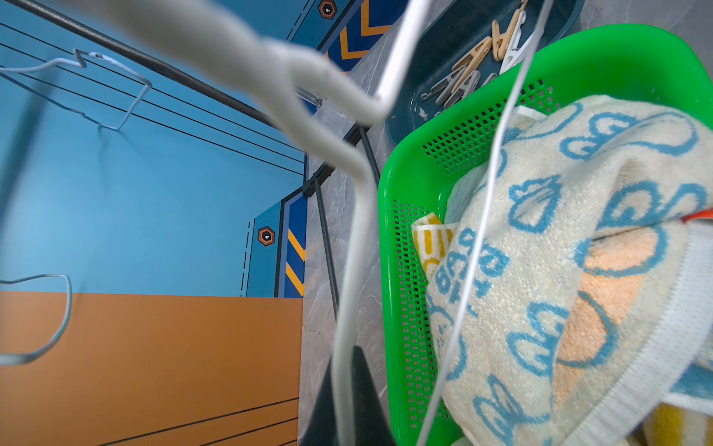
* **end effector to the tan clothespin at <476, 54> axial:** 36.3 centimeters
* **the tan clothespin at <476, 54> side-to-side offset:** Right: 18.6 centimeters
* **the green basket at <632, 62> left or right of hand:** Right
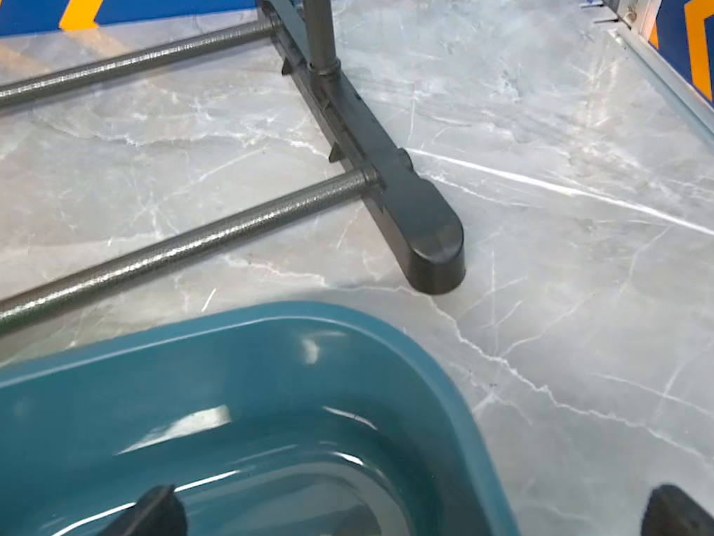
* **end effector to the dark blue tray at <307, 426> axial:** 5.3 centimeters
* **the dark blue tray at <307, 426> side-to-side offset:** Left: 3.6 centimeters
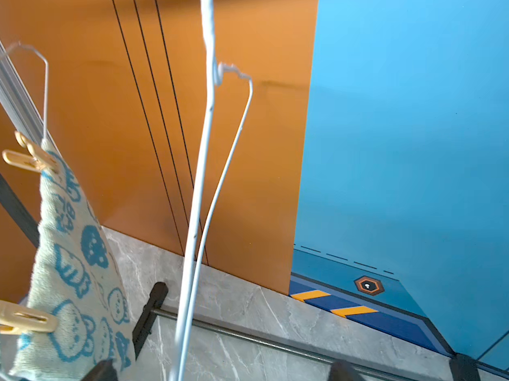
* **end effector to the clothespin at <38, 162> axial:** 22.3 centimeters
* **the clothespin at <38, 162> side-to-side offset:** Left: 19.8 centimeters
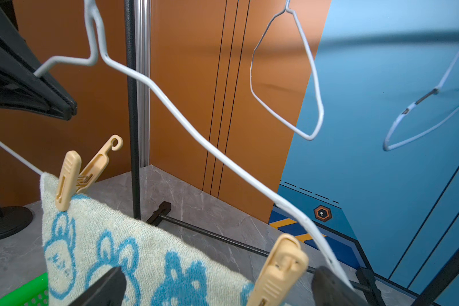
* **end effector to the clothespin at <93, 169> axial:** 9.3 centimeters
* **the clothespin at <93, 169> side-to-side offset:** Left: 11.6 centimeters
